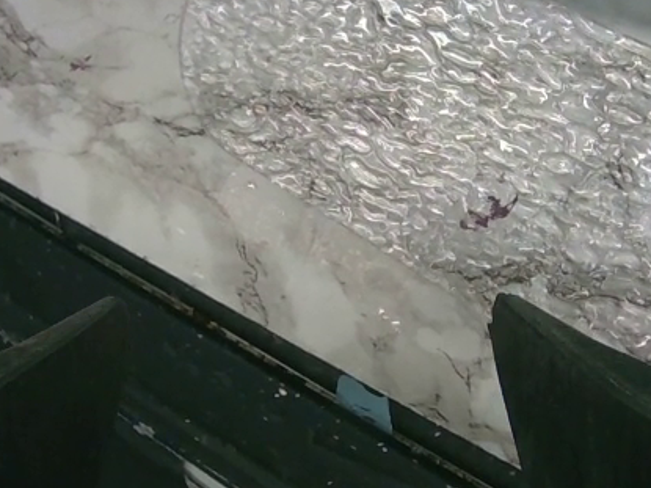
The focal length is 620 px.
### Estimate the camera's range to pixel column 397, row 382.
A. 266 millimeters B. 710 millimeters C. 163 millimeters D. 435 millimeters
A.

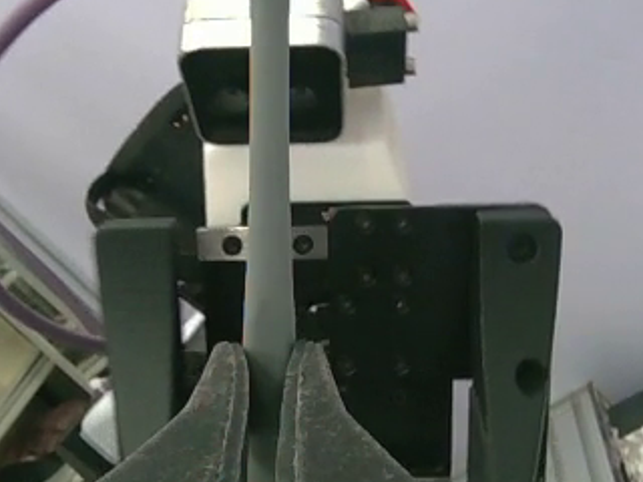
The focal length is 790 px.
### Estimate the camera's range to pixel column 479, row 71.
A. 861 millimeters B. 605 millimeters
B.

